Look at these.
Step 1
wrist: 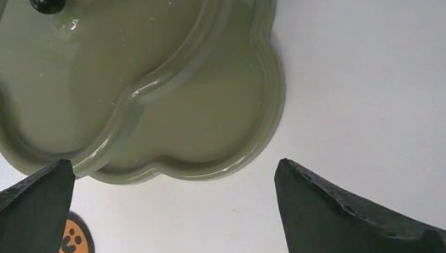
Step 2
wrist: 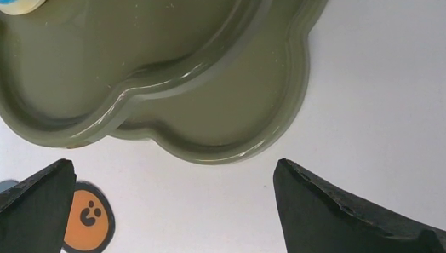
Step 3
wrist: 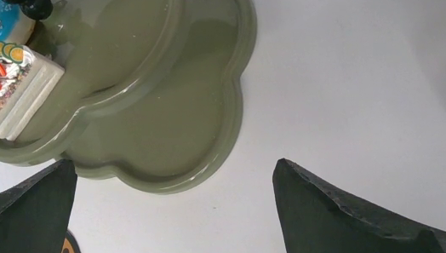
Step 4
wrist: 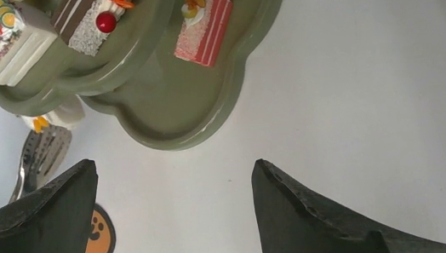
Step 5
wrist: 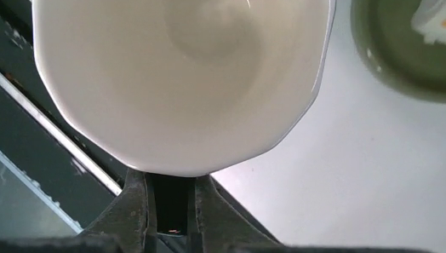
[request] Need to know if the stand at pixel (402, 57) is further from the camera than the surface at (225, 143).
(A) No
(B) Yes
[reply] B
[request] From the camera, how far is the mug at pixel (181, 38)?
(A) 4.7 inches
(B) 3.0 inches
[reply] A
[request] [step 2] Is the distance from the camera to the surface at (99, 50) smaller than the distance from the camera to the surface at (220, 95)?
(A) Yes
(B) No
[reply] A
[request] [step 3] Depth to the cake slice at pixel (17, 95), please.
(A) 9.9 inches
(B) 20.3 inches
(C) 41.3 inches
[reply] A
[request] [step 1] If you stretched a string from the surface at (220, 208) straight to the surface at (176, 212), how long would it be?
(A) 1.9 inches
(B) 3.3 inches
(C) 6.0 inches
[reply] A
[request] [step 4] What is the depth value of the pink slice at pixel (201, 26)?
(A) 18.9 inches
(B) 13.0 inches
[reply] B
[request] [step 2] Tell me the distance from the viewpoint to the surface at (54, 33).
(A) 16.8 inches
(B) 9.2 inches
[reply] B
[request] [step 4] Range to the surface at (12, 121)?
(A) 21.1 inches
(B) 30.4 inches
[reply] A
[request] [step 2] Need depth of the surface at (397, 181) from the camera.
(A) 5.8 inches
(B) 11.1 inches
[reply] B
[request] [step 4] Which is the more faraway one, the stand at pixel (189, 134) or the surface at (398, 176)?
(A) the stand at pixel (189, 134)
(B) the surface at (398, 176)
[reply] A
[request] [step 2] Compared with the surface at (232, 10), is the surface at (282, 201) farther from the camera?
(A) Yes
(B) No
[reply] B
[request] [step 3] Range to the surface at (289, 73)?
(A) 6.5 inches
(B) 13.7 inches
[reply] B
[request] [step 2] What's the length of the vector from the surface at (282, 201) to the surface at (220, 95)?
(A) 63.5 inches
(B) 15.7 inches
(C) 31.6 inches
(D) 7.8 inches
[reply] D
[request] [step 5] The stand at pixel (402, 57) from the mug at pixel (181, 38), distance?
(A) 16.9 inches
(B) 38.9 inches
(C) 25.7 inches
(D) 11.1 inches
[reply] D
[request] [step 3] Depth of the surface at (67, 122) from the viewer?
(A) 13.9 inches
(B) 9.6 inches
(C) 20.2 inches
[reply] B
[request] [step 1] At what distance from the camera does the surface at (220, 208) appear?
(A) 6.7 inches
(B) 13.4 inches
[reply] B
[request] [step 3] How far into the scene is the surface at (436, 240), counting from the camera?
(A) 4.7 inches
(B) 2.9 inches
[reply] B
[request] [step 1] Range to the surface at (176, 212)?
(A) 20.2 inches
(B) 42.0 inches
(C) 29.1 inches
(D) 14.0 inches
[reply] D
